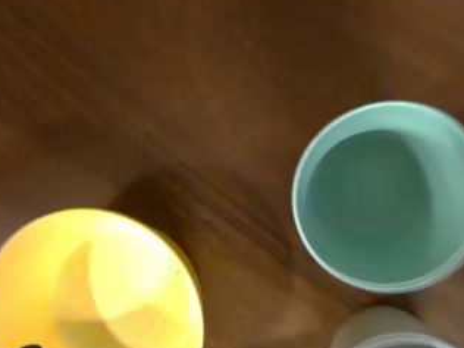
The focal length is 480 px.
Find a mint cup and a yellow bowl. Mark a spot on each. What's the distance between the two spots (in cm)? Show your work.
Mint cup: at (392, 179), depth ~ 25.9 cm
Yellow bowl: at (88, 294), depth ~ 28.4 cm
Difference in the image plane ~ 18.8 cm
Depth difference = 28.4 - 25.9 = 2.5 cm
Total distance = sqrt(difference in the image plane**2 + depth difference**2) = sqrt(18.8**2 + 2.5**2) = 19.0 cm
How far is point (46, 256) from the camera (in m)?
0.266
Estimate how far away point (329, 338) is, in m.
0.278
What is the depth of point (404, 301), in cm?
27.2
